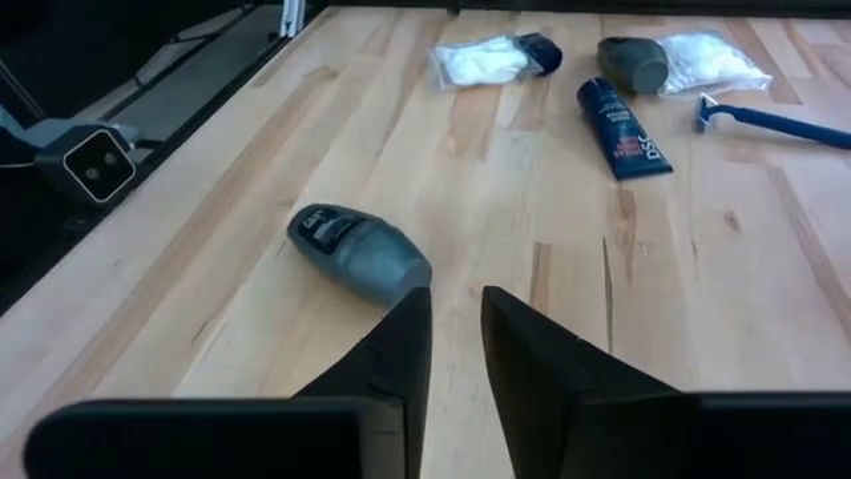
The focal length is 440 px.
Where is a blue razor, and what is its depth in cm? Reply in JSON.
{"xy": [770, 123], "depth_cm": 34.4}
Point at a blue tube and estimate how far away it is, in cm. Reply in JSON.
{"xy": [622, 127], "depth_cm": 34.2}
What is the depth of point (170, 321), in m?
0.26
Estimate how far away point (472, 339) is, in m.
0.24
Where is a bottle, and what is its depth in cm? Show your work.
Pixel: (359, 250)
Edge pixels: (342, 283), (381, 218)
Apparent size = √((381 - 342)² + (283 - 218)²) = 76 px
True size ≈ 4.4 cm
Depth = focal length · true size / apparent size = 440 · 4.4 / 76 = 25.5 cm
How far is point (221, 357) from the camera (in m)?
0.24
